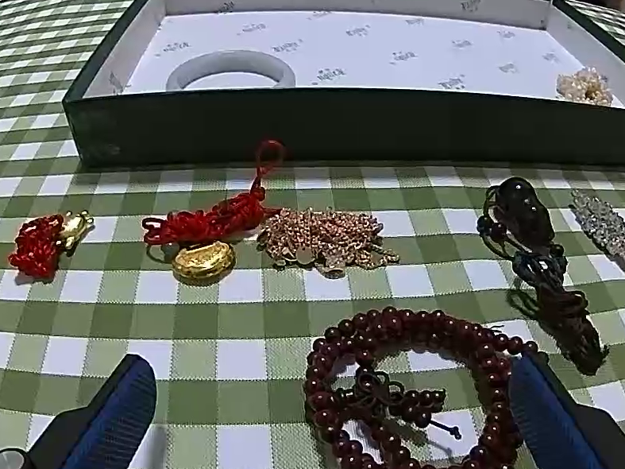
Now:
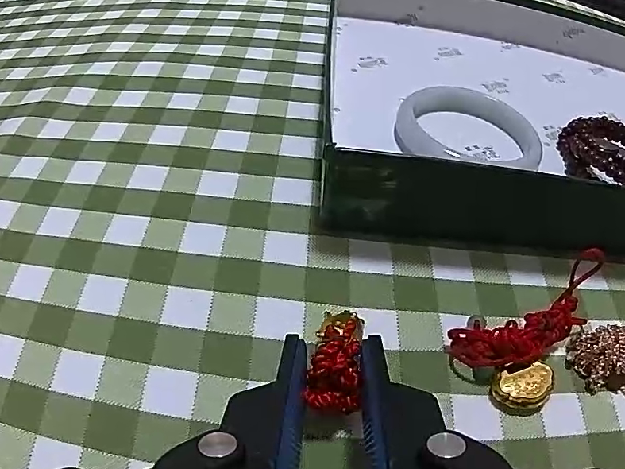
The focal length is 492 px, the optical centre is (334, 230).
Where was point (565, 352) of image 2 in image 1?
[258, 237]
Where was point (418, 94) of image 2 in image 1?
[193, 62]
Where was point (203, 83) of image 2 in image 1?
[39, 85]
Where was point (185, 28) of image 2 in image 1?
[42, 46]
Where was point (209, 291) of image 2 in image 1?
out of view
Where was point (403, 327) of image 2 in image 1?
[119, 227]
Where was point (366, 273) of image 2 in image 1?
[105, 194]
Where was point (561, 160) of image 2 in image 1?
hidden
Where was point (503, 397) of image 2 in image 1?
[179, 270]
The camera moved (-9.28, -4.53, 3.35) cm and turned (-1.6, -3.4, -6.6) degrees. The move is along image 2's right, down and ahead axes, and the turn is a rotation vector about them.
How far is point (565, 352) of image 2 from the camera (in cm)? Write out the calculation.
Match in image 1: (258, 237)
Lens distortion: too large to triangulate
Depth ≈ 14.6 cm
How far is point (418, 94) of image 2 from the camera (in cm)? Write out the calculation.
Match in image 1: (193, 62)
Lens distortion: too large to triangulate
Depth ≈ 22.5 cm
